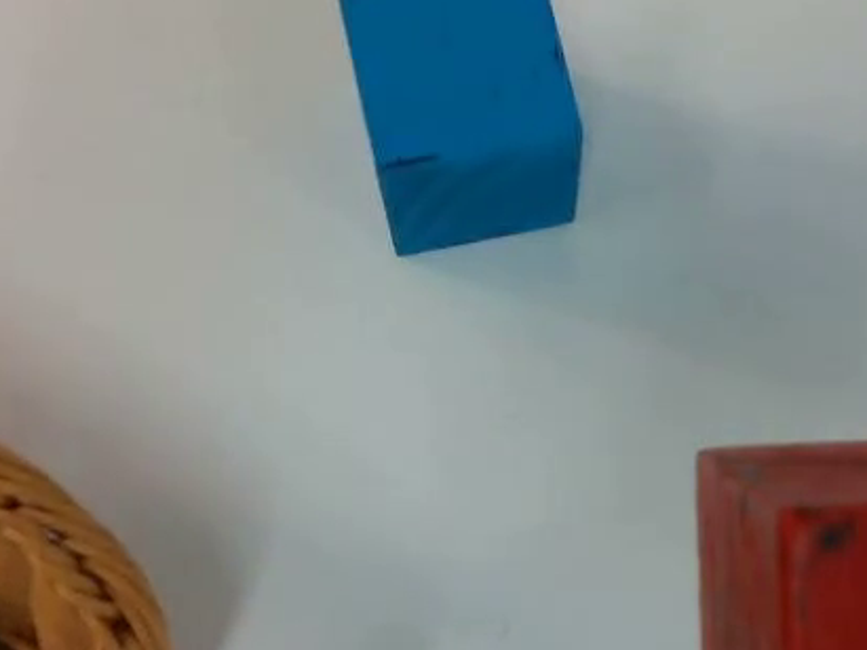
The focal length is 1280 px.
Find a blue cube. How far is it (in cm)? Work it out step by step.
Location: (458, 53)
Edge pixels: (365, 123), (567, 80)
Apparent size = √((567 - 365)² + (123 - 80)²) = 207 px
Real size ≈ 4.9 cm
Distance = focal length × real size / apparent size = 1280 × 4.9 / 207 = 30.3 cm
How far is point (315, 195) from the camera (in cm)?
35.1
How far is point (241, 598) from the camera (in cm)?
32.4
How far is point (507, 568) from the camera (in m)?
0.33
